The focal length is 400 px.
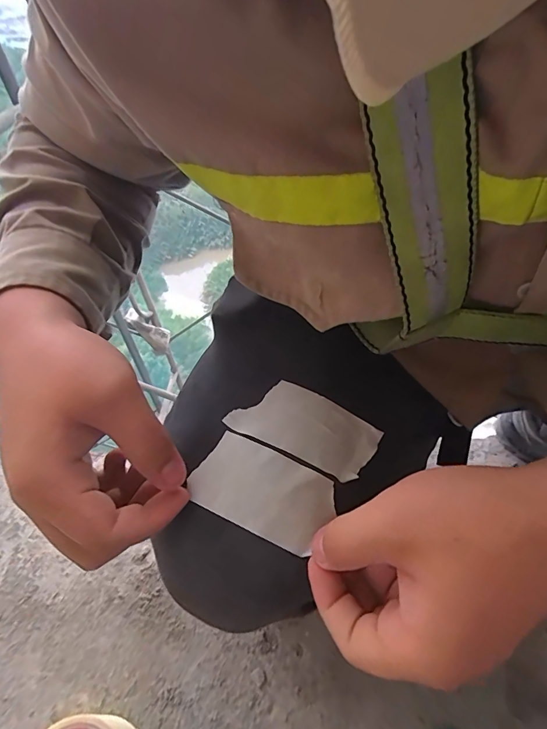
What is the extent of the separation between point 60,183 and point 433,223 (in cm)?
25.2

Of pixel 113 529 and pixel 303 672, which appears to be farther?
pixel 303 672

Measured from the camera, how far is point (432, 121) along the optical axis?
0.516ft

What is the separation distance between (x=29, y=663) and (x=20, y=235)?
1.290 feet

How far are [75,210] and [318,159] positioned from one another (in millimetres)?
194

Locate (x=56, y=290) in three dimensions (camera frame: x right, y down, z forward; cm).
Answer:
(-12.9, -4.4, 23.7)

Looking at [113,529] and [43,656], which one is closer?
[113,529]

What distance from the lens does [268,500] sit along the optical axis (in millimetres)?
231

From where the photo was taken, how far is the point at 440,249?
190 mm

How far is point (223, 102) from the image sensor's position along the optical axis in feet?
0.54

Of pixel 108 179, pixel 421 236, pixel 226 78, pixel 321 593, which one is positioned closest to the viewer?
pixel 226 78

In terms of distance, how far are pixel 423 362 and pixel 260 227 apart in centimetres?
15.0

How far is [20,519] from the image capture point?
0.70m

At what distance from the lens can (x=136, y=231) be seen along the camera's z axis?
33.5 cm

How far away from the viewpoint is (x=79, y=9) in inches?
6.40

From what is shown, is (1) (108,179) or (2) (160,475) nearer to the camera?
(2) (160,475)

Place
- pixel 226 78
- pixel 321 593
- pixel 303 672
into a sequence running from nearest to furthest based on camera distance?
pixel 226 78 → pixel 321 593 → pixel 303 672

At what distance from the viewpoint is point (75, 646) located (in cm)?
38.3

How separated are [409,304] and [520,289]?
2.27 inches

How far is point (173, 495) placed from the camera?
0.753 ft

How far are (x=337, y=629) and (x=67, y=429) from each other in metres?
0.17

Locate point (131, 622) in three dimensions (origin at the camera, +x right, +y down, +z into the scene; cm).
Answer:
(-13.9, 25.3, 39.1)

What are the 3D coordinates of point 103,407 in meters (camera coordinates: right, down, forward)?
(-0.083, 0.021, 0.195)
